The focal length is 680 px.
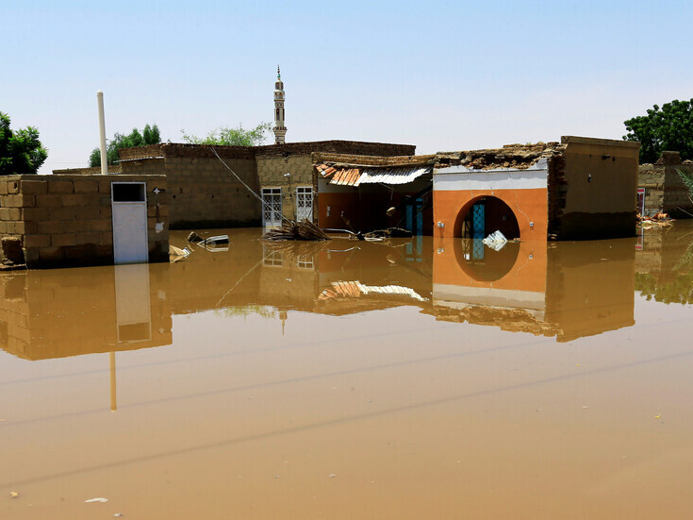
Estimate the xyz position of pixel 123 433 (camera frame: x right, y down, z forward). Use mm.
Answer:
(-1608, 1248, 4871)

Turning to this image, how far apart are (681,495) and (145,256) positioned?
14452 millimetres

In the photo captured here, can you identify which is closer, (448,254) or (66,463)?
(66,463)

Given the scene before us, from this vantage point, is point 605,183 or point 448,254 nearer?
point 448,254

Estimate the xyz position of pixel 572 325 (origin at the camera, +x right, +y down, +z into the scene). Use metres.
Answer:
(2.86, 0.82, 8.65)

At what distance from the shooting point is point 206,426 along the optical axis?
5014 mm

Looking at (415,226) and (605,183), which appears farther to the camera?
(415,226)

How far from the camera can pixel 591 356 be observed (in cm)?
703

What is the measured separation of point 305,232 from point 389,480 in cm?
2100

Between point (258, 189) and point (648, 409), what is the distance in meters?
28.5

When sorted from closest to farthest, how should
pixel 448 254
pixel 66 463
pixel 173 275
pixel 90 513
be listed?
1. pixel 90 513
2. pixel 66 463
3. pixel 173 275
4. pixel 448 254

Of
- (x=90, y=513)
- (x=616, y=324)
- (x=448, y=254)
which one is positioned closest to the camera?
(x=90, y=513)

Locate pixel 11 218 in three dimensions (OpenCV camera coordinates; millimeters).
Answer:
(-7532, -934, 15191)

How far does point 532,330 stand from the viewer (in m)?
8.35

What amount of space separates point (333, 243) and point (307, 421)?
1891 centimetres

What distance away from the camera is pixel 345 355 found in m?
7.17

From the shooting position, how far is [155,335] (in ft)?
27.2

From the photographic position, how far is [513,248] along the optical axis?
1999 centimetres

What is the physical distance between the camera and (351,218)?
29148 millimetres

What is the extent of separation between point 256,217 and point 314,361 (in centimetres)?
2689

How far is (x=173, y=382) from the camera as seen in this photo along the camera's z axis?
6.18 metres

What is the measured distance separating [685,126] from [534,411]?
2340 inches

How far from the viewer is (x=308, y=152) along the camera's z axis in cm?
3016
